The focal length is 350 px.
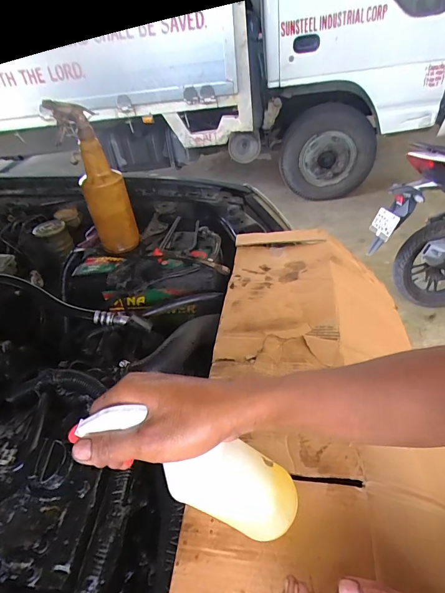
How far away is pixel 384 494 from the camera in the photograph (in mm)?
384

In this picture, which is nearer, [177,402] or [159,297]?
[177,402]

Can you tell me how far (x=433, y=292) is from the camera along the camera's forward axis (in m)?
2.072

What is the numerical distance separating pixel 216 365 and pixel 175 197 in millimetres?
570

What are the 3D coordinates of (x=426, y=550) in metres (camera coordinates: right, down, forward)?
(0.212, 0.265, 0.362)

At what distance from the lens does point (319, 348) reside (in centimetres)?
53.0

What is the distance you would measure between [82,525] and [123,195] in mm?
565

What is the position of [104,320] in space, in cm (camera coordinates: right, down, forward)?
(-21.0, 4.3, 62.1)

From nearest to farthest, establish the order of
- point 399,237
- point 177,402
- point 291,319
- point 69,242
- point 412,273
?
point 177,402 → point 291,319 → point 69,242 → point 412,273 → point 399,237

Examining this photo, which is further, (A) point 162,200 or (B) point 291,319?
(A) point 162,200

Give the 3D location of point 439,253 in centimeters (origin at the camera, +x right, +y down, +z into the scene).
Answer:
(110.6, -21.7, 177.6)

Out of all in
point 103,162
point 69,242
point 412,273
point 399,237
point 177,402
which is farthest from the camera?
point 399,237

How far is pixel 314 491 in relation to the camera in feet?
1.249

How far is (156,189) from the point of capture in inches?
37.20

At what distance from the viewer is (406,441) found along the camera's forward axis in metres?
0.318

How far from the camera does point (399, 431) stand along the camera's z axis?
1.028 ft

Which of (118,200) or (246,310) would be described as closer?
(246,310)

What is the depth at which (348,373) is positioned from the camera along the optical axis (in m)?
0.318

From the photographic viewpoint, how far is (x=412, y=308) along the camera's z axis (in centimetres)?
202.9

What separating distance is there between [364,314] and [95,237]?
59.9 centimetres

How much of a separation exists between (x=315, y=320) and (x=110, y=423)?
1.324 ft

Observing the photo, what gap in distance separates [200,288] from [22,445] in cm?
40.8

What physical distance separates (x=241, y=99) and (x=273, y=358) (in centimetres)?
242.4
